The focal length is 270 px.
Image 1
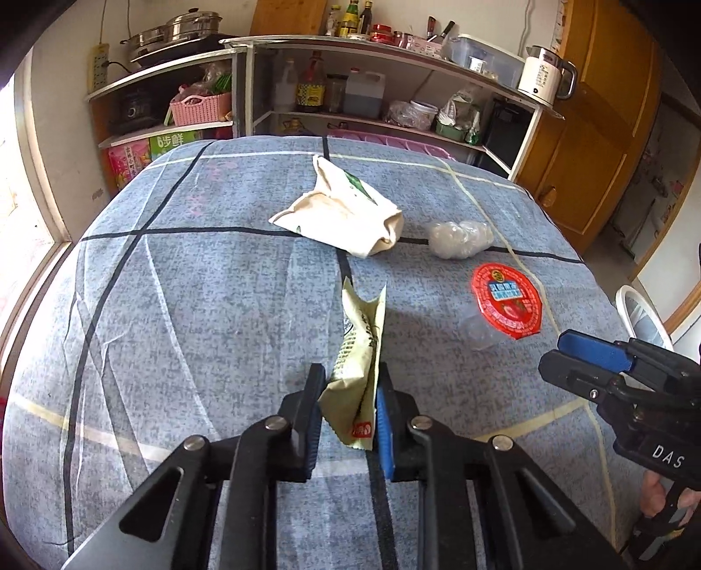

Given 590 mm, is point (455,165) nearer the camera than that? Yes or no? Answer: Yes
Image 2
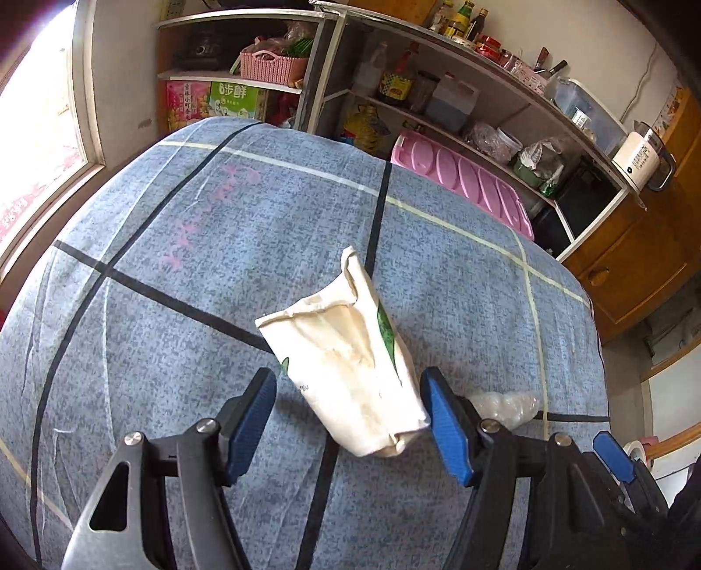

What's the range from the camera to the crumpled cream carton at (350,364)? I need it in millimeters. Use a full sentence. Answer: In this image, the depth of the crumpled cream carton at (350,364) is roughly 119 mm.
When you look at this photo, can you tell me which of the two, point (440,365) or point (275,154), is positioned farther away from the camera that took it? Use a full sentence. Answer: Out of point (440,365) and point (275,154), the one further from the camera is point (275,154).
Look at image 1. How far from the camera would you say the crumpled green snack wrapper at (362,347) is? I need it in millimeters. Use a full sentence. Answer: The depth of the crumpled green snack wrapper at (362,347) is 118 mm.
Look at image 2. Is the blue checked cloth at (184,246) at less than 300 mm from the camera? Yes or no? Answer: Yes
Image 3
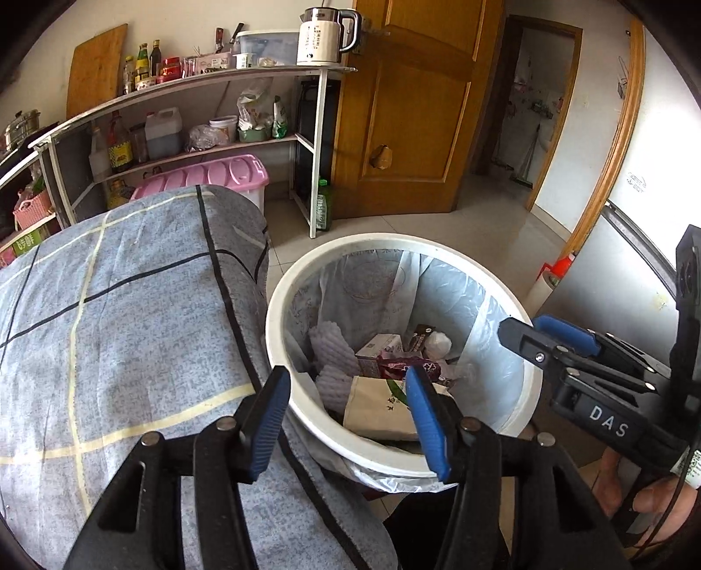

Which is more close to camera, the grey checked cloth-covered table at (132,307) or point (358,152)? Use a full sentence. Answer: In this photo, of the grey checked cloth-covered table at (132,307) and point (358,152), the one closer to the camera is the grey checked cloth-covered table at (132,307).
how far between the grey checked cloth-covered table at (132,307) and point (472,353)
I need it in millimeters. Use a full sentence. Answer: In the real scene, the grey checked cloth-covered table at (132,307) and point (472,353) are separated by 345 mm, point to point.
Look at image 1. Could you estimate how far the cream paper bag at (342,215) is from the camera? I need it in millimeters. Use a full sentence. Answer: The range from the camera to the cream paper bag at (342,215) is 179 mm.
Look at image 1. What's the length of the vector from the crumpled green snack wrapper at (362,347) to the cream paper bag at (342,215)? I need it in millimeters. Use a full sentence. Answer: The Euclidean distance from the crumpled green snack wrapper at (362,347) to the cream paper bag at (342,215) measures 100 mm.
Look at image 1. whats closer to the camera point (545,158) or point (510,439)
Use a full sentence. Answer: Between point (545,158) and point (510,439), the one more in the foreground is point (510,439).
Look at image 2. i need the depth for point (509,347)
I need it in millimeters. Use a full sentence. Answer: The camera sees point (509,347) at a depth of 179 mm.
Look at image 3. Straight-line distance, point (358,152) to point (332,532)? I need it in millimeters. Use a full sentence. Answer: The distance of point (358,152) from point (332,532) is about 1220 mm.
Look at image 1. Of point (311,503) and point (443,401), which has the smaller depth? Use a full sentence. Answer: Out of point (311,503) and point (443,401), closest to the camera is point (311,503).
